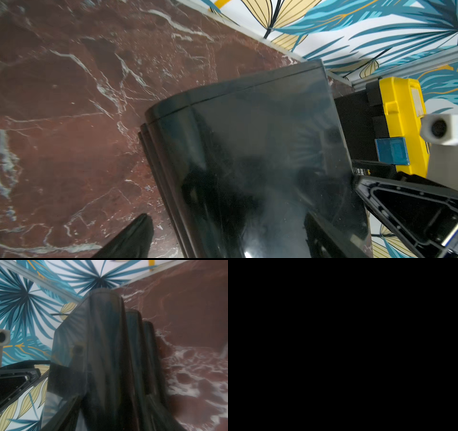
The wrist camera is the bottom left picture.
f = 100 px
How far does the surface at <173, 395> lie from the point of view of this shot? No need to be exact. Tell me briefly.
That's 20 centimeters.
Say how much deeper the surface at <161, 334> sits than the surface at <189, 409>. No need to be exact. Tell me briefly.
The surface at <161, 334> is 6 centimeters farther back.
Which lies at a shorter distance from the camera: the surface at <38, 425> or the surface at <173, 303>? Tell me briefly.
The surface at <173, 303> is closer.
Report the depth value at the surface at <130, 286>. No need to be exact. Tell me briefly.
I'd estimate 34 centimeters.
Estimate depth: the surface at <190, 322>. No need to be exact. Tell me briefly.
It's 20 centimeters away.
